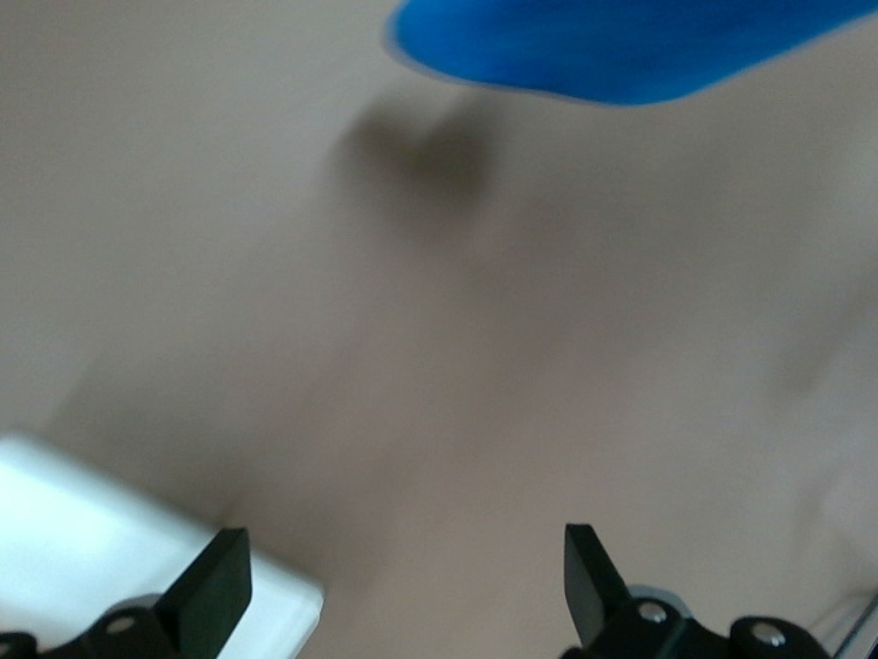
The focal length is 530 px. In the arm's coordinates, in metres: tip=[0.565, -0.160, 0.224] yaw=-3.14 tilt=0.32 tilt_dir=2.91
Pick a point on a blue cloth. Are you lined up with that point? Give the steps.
Blue cloth: at (608, 51)
Going straight down, the gripper lands at: (329, 374)
Offset right in the image ≈ 0.102 m
Offset up in the image ≈ 0.168 m
Image right, in the arm's axes = (cos(yaw), sin(yaw)) = (cos(-3.14), sin(-3.14)) = (-1.000, -0.002)
Image up, in the arm's axes = (-sin(yaw), cos(yaw)) = (0.002, -1.000)
Move = offset right × image right + offset up × image up = 0.102 × (-1.000, -0.002) + 0.168 × (0.002, -1.000) = (-0.102, -0.168) m
Target = tip + move = (0.565, -0.160) + (-0.102, -0.168) = (0.463, -0.328) m
Length of the move = √((-0.102)² + (-0.168)²) = 0.197 m
Lined up (within 0.02 m)? 0.197 ≥ 0.02, so no
